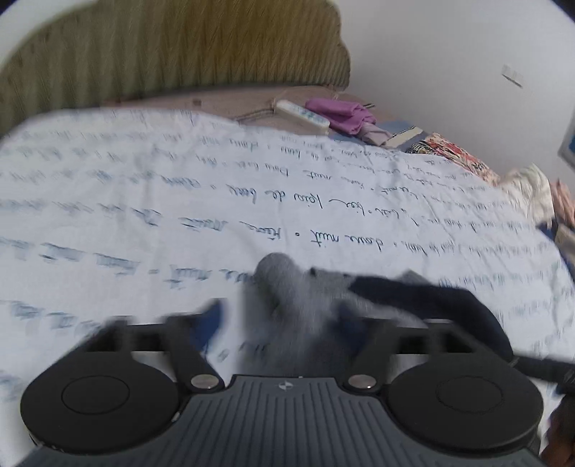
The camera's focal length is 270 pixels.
Query: Estimate the real-world distance between the white bedsheet at pixel <179, 187> and the purple cloth at pixel <341, 115>. No need to be exact. Reply in plain English.
Result: About 67 cm apart.
Query: Which one is deeper in the image, the white bedsheet at pixel <179, 187> or the purple cloth at pixel <341, 115>? Reply in plain English.
Result: Probably the purple cloth.
Query: What distance is the white remote at pixel <302, 115> from the camera at? No need to be exact. Reply in plain English.
Result: The depth is 71 cm.
Query: whether the olive ribbed headboard at pixel <172, 58> is farther from the viewer than the point at <163, 231>
Result: yes
Query: What's the range from the camera to the point at <105, 248>? No need to be exact. Reply in plain English.
Result: Close to 20 cm.
